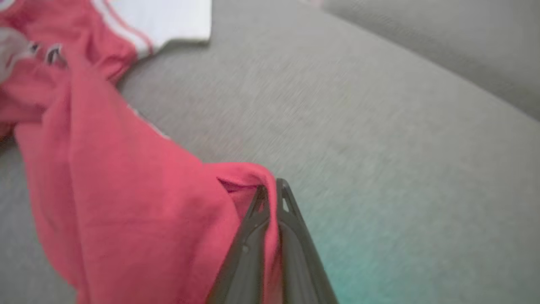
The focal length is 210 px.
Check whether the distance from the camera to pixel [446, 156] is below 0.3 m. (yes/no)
Yes.
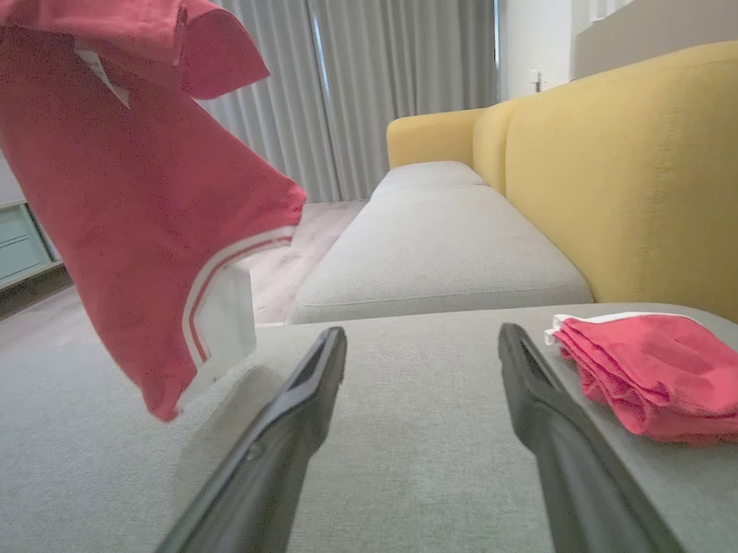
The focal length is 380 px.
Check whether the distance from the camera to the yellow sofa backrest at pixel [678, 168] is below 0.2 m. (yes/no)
No.
